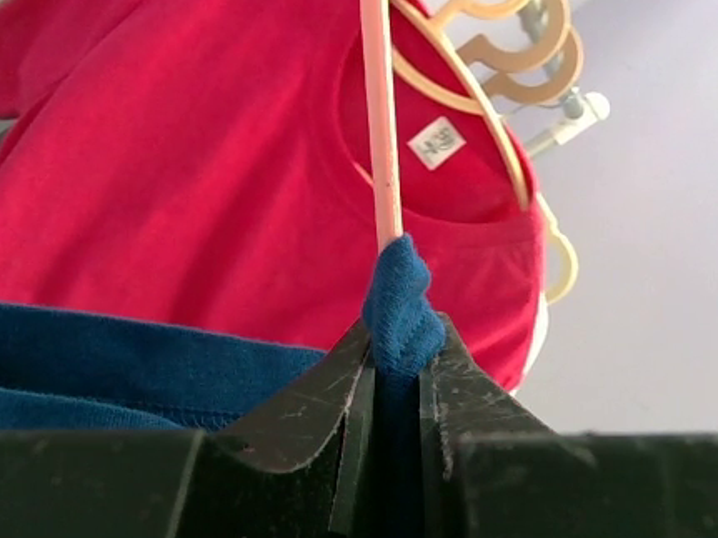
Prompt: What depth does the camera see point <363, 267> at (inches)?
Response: Roughly 17.9 inches.

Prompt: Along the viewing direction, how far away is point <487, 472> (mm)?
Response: Roughly 32 millimetres.

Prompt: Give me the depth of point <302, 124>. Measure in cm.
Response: Roughly 44.4 centimetres.

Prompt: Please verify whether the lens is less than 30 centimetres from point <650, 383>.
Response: No.

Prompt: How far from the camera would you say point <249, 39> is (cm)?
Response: Roughly 43.2 centimetres.

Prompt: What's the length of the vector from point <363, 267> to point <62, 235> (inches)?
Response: Roughly 7.7 inches.

